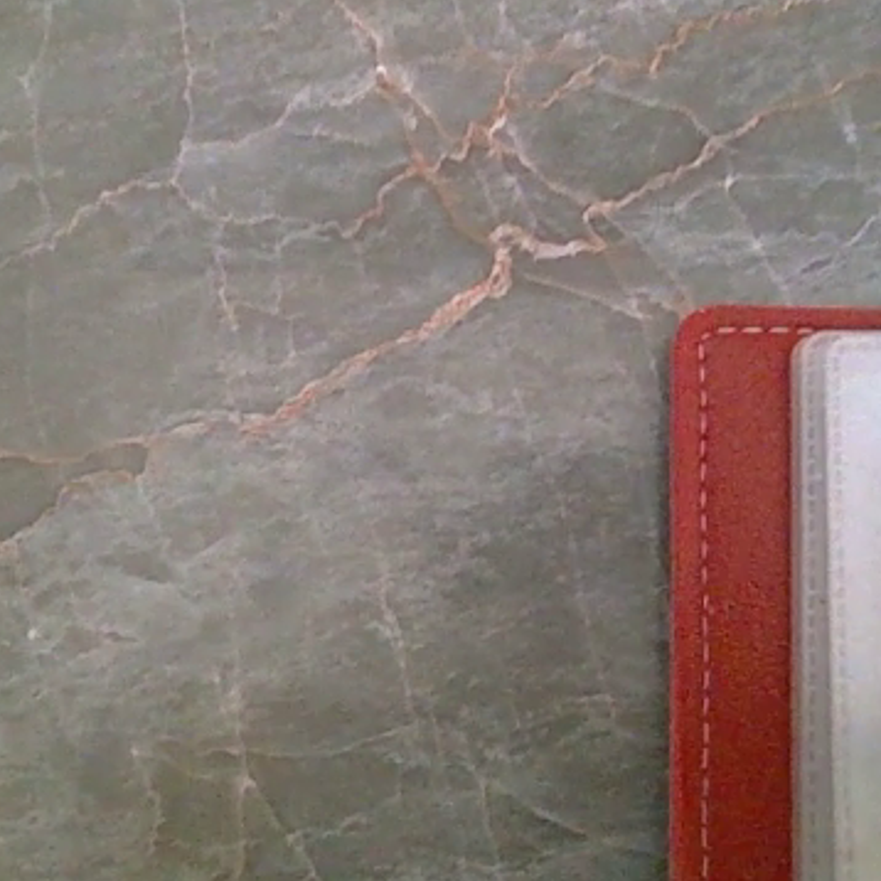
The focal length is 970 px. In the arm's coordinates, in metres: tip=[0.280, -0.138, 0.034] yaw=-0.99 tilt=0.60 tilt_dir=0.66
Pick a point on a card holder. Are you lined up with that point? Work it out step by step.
Card holder: pixel (732, 648)
Where the gripper would land if it went straight down: (447, 738)
Offset right in the picture ≈ 0.034 m
Offset up in the picture ≈ 0.011 m
Picture right, in the arm's axes = (cos(yaw), sin(yaw)) = (cos(-0.99), sin(-0.99)) = (0.549, -0.836)
Picture up, in the arm's axes = (-sin(yaw), cos(yaw)) = (0.836, 0.549)
Move = offset right × picture right + offset up × picture up = 0.034 × (0.549, -0.836) + 0.011 × (0.836, 0.549) = (0.028, -0.022) m
New position = tip + move = (0.280, -0.138) + (0.028, -0.022) = (0.308, -0.160) m
Length of the move = √(0.028² + (-0.022)²) = 0.036 m
Lined up (within 0.02 m)? 0.036 ≥ 0.02, so no
